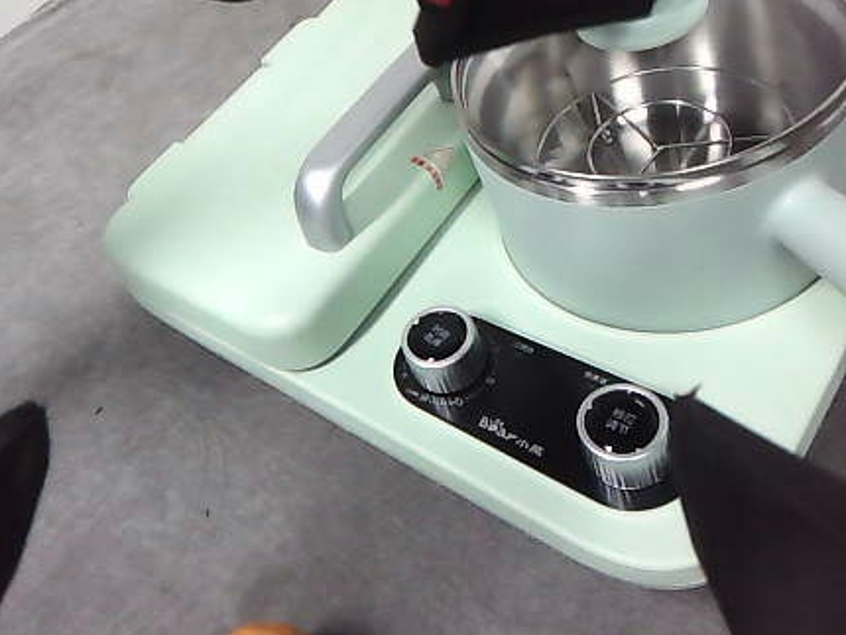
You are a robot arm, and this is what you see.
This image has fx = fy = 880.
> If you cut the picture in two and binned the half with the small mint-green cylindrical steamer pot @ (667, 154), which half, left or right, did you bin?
Right
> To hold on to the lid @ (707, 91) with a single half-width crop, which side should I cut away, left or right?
Left
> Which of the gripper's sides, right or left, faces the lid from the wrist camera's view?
Right
